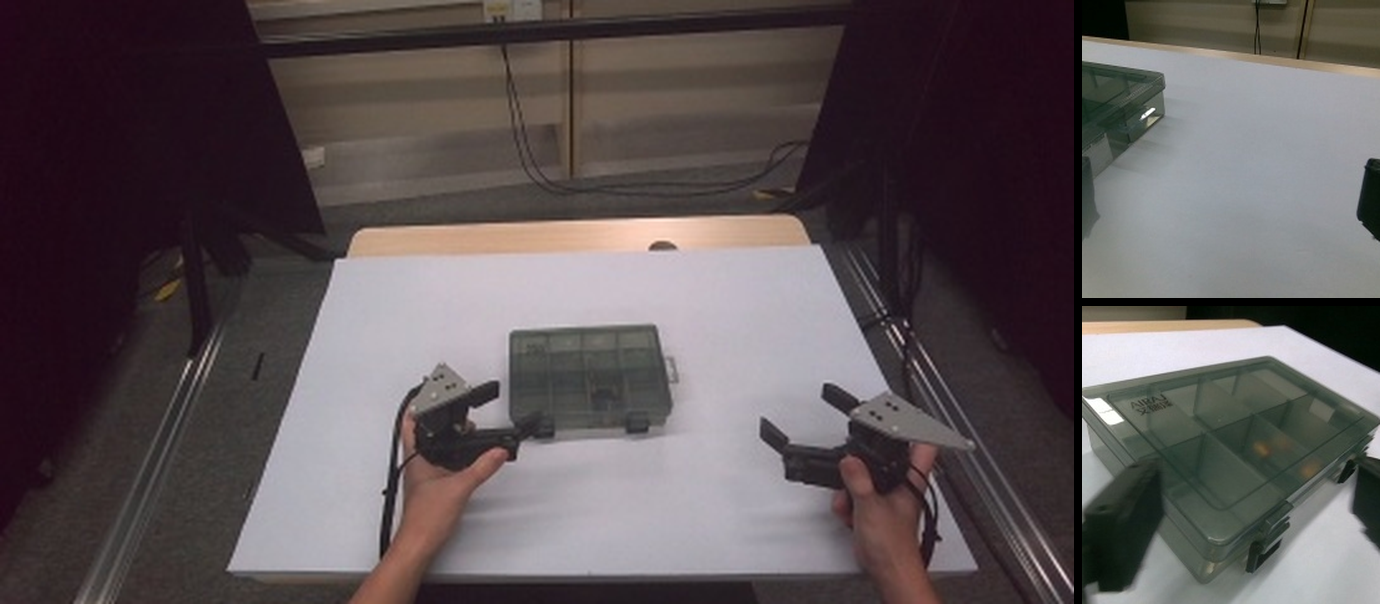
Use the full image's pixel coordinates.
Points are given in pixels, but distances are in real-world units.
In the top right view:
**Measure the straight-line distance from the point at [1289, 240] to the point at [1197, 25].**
~155 cm.

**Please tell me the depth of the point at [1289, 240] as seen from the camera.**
~17 cm.

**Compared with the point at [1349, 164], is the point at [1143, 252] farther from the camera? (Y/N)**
N.

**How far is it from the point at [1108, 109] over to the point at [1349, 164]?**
~20 cm.

